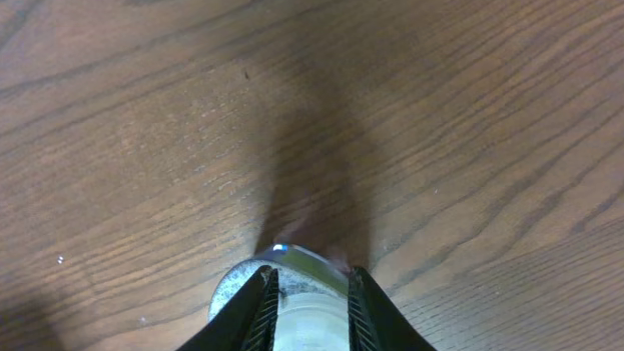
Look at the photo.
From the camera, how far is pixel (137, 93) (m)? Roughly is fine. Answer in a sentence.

Pixel (137, 93) is at a depth of 0.21 m.

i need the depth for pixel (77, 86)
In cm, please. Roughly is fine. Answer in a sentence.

Pixel (77, 86) has a depth from the camera of 21 cm.

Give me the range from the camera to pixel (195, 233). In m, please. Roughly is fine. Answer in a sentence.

Pixel (195, 233) appears at a camera distance of 0.22 m.

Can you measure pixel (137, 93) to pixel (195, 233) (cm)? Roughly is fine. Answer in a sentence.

The real-world distance between pixel (137, 93) and pixel (195, 233) is approximately 10 cm.

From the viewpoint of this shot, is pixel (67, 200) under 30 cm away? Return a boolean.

True

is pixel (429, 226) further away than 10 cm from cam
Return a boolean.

True

